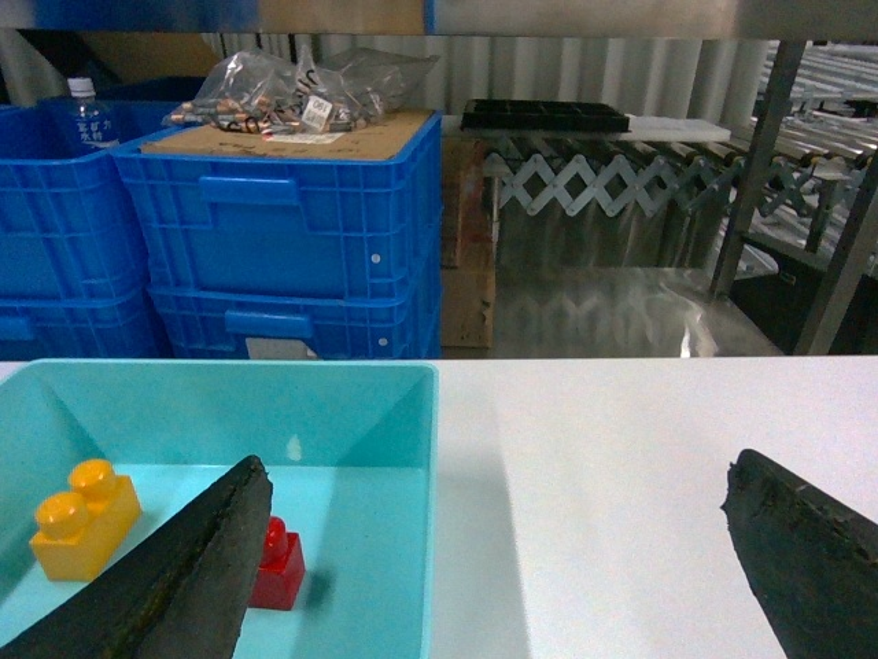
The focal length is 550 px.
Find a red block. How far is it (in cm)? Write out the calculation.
Position in the image: (281, 569)
Edge pixels: (272, 608), (290, 532)
Span in the image = sqrt((290 - 272)**2 + (608 - 532)**2) = 78 px
True span ~ 4.8 cm
Depth = focal length * true span / span in the image = 550 * 4.8 / 78 = 33.8 cm
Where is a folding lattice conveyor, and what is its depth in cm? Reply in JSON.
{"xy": [618, 180], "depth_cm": 149.5}
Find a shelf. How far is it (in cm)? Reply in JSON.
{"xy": [757, 165], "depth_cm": 121.2}
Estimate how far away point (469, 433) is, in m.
0.51
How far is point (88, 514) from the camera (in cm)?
35.8
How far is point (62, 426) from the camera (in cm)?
42.9
